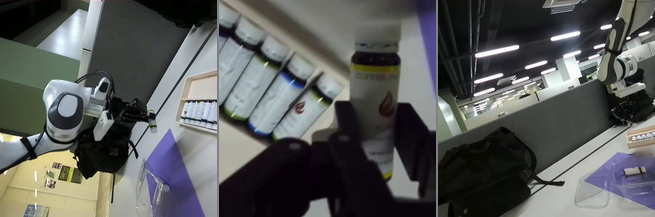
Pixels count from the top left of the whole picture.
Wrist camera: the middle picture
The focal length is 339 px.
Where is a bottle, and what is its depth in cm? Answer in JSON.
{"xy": [374, 89], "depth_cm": 15.8}
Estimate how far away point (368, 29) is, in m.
0.159
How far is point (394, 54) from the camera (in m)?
0.162
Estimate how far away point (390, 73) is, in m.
0.158
